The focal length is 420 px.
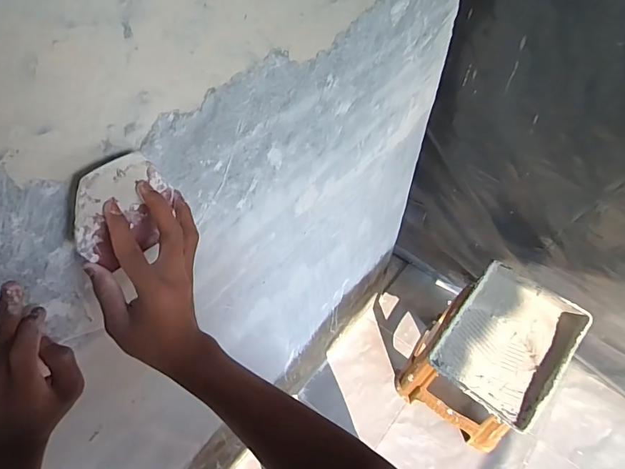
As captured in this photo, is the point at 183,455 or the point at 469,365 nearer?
the point at 183,455

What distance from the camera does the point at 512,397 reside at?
3.343 ft

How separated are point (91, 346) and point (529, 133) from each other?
35.41 inches

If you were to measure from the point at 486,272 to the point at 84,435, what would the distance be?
1007 millimetres

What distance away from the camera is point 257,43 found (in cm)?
42.8

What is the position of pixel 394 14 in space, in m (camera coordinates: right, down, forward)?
(0.117, -0.313, 0.598)

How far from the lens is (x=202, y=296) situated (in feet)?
1.992

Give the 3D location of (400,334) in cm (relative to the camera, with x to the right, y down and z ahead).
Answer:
(32.9, 37.3, 157.3)

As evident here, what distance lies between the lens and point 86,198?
0.345 m

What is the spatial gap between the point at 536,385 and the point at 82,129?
1.088m

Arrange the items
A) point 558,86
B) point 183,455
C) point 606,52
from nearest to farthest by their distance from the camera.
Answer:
1. point 606,52
2. point 558,86
3. point 183,455

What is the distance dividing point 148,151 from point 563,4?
70.5 centimetres

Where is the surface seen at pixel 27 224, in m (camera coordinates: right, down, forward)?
(-0.229, -0.008, 0.341)

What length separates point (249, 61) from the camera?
1.426 ft

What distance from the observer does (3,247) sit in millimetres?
335

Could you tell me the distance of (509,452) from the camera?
132.0cm

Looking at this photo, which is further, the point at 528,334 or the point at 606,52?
the point at 528,334

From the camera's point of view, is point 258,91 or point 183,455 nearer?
point 258,91

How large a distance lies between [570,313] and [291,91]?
0.943m

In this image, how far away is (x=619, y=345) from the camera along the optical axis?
1230 millimetres

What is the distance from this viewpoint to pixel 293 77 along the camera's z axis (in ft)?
1.651

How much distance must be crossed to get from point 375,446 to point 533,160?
100.4 centimetres

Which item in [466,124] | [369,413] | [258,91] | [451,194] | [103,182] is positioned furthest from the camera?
[369,413]
